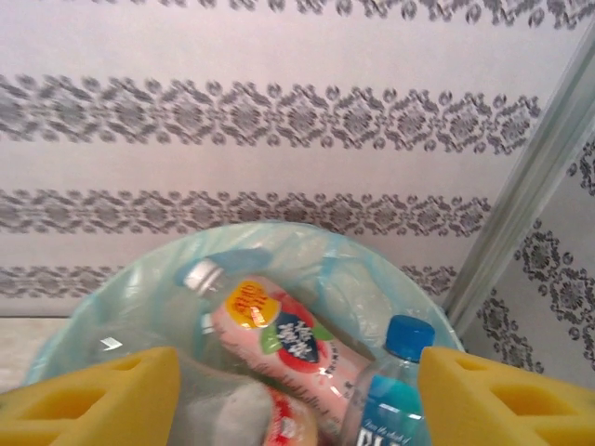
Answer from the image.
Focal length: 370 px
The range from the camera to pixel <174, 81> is 0.357 metres.
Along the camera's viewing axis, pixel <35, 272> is 0.518 metres out.
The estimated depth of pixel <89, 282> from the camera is 0.538 metres.
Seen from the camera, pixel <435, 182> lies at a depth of 0.453 metres.
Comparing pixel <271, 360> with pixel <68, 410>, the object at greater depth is pixel <271, 360>.
